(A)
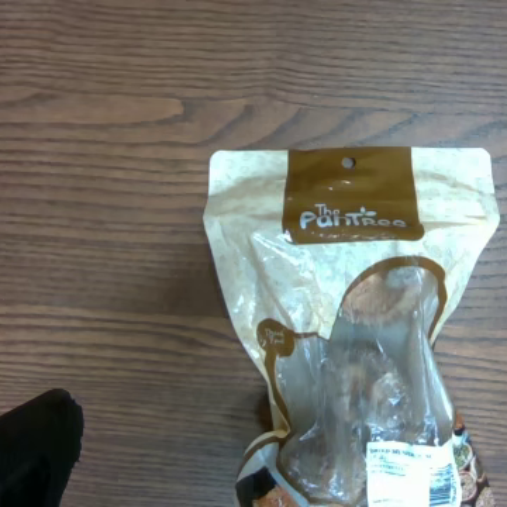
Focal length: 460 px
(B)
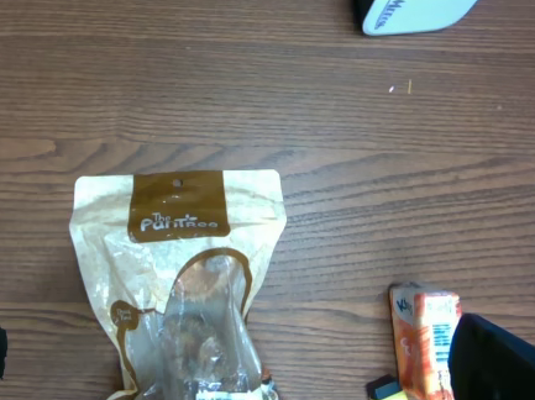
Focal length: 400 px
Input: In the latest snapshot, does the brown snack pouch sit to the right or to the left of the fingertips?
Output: left
